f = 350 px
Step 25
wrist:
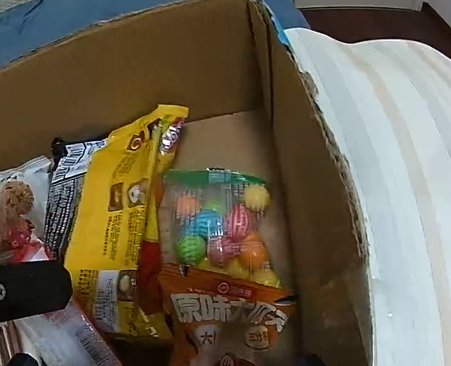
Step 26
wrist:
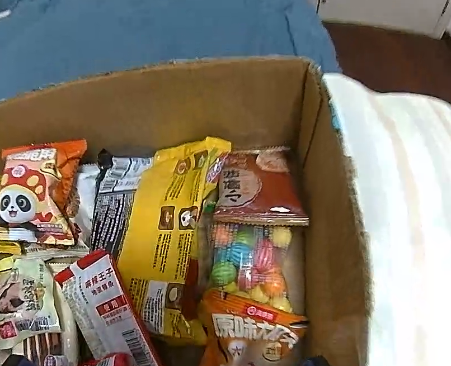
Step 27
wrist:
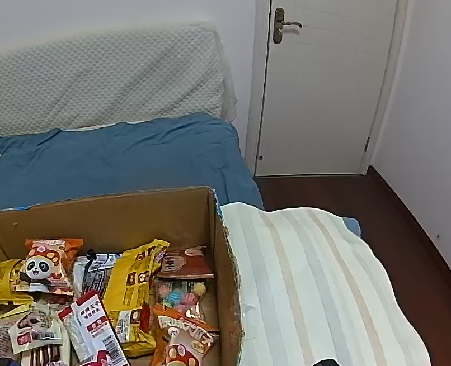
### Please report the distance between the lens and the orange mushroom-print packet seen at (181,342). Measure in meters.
0.33 metres

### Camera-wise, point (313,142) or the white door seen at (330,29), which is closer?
The white door seen at (330,29)

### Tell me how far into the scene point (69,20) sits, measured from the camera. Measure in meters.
1.44 metres

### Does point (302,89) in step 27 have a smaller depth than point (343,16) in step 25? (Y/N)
N

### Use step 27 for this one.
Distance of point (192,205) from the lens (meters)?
0.46 metres

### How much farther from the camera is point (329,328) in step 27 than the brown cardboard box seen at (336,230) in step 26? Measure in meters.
0.17 metres

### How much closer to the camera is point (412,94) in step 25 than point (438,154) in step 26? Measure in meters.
0.04 metres

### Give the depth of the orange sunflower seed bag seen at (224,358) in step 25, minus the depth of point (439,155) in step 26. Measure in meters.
-0.14 metres

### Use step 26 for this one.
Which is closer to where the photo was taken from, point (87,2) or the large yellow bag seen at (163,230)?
The large yellow bag seen at (163,230)

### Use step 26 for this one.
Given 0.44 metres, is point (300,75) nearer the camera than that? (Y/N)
Y

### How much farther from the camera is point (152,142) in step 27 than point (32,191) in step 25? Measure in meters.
1.34 metres

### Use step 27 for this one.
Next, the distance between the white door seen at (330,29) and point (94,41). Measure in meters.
1.21 metres

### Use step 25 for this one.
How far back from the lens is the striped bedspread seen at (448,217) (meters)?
0.19 metres

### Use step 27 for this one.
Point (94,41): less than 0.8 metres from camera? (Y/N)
N

